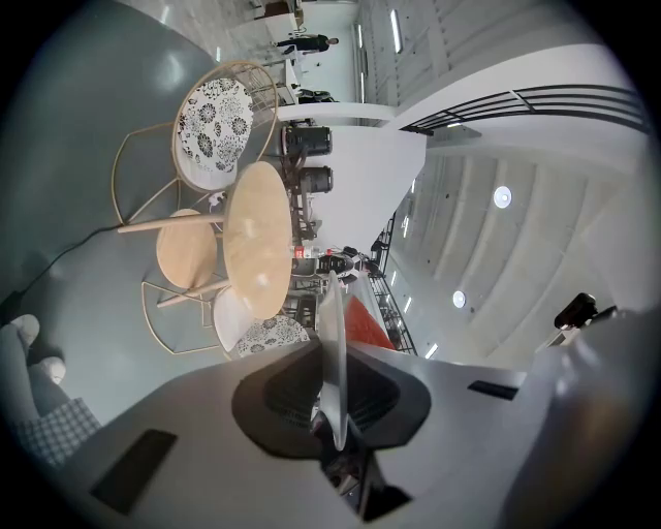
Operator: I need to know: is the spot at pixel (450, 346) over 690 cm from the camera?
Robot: Nope.
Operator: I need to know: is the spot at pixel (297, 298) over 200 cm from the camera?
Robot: Yep.
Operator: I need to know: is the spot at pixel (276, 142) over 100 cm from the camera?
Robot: Yep.
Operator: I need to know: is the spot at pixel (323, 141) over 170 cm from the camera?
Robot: Yep.
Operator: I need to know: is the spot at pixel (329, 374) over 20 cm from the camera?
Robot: Nope.
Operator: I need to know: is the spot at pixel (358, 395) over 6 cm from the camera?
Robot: Yep.
